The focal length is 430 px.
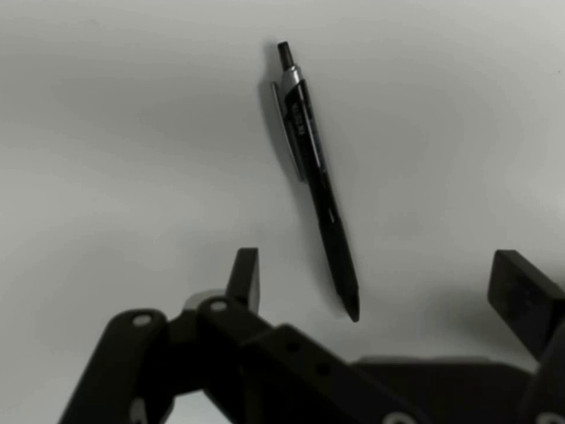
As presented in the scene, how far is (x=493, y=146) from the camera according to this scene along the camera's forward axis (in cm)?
19.8

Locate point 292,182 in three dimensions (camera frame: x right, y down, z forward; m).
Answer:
(0.005, -0.014, 0.208)

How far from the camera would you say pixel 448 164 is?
20.1 centimetres

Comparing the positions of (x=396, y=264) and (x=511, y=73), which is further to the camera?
(x=396, y=264)

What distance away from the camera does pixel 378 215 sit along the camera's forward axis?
212mm

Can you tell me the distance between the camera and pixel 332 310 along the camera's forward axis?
0.232 meters

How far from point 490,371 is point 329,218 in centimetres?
12.1

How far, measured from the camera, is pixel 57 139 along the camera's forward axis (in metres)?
0.205

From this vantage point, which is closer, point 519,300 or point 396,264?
point 519,300

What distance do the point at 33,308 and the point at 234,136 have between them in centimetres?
14.7

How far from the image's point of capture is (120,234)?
22.1 cm

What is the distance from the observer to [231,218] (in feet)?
0.707

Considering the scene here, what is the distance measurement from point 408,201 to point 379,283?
0.154 feet

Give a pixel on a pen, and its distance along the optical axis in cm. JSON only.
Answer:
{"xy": [323, 194], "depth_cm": 20.2}

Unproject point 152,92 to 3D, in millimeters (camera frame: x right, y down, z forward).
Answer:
(-58, -54, 195)

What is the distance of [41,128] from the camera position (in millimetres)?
203

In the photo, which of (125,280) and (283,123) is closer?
(283,123)

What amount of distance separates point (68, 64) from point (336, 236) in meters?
0.143
